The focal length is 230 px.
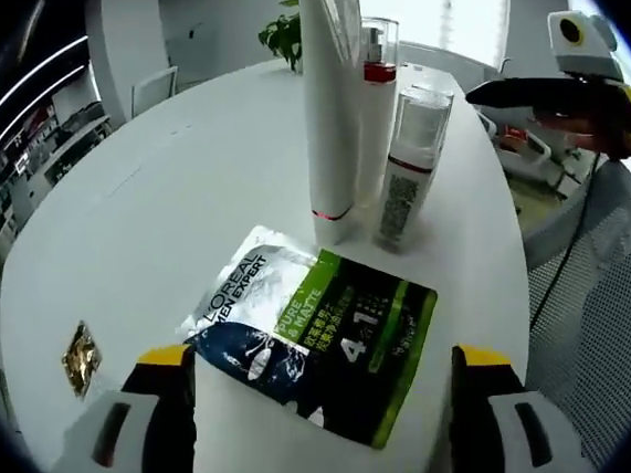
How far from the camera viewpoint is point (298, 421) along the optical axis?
0.351ft

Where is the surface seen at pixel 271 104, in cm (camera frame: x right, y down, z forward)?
(-10.0, -29.5, 45.6)

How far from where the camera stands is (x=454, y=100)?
1.835ft

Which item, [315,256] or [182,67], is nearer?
[315,256]

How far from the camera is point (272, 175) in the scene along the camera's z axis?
0.867 feet

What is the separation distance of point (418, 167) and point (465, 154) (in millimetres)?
276

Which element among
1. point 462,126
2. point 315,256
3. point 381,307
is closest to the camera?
point 381,307

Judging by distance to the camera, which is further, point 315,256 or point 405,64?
point 405,64

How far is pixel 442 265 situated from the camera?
175mm

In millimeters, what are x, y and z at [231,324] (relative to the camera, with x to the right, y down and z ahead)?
(-59, 61, 147)

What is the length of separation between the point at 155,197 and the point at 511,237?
1.443 feet

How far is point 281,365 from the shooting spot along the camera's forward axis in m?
0.129

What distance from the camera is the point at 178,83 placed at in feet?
8.314

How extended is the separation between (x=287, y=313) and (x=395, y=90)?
17.9cm

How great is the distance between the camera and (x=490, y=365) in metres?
0.065

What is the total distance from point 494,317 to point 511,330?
0.022 metres

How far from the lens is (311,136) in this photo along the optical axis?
12.4 cm

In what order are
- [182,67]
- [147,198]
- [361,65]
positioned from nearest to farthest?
[361,65]
[147,198]
[182,67]

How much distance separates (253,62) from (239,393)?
300.3 centimetres

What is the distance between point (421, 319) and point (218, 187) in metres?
0.249

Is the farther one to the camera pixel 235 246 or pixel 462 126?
pixel 462 126

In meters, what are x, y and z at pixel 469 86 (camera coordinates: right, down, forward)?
(1.401, -1.407, 1.474)

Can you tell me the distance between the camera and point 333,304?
0.154 m
